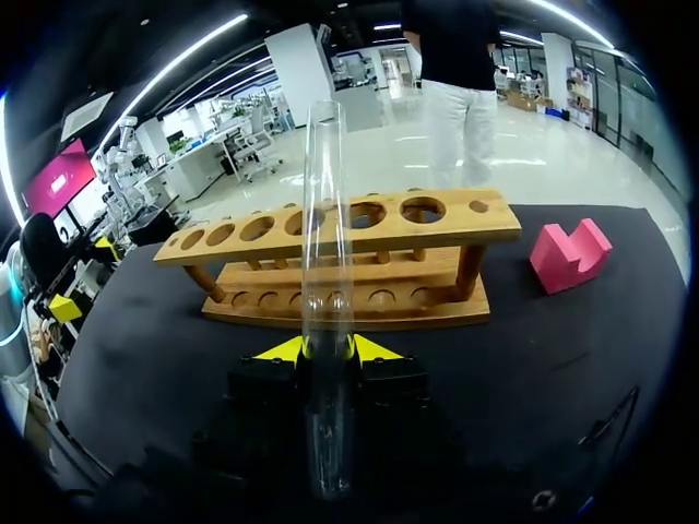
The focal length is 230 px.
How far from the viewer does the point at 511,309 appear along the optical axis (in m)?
0.13

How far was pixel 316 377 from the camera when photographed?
85 mm

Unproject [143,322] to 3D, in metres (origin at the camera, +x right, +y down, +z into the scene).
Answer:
(-0.252, 0.090, 0.215)

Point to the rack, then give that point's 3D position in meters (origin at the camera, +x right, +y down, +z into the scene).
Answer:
(437, 225), at (0.043, -0.012, 0.091)

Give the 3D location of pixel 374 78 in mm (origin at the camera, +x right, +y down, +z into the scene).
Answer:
(878, -4011, 4077)

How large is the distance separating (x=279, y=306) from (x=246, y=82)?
21.031 feet

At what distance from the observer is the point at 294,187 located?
225.4 centimetres

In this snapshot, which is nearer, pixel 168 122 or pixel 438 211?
pixel 438 211

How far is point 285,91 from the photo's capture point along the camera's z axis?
152.99 inches

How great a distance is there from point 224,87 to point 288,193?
4934 mm

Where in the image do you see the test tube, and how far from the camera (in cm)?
(326, 218), 9.1 cm

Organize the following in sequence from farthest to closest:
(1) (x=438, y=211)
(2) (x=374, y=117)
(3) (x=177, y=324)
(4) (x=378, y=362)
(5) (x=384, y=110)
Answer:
1. (5) (x=384, y=110)
2. (2) (x=374, y=117)
3. (3) (x=177, y=324)
4. (1) (x=438, y=211)
5. (4) (x=378, y=362)

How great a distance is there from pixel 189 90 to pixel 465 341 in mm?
7027

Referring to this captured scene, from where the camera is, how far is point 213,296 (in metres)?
0.19

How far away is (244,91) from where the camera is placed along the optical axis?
174.73 inches

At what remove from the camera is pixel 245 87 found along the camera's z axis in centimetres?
439.1

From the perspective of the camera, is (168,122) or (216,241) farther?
(168,122)

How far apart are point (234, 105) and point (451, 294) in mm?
4796

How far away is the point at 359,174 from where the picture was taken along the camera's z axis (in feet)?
6.84
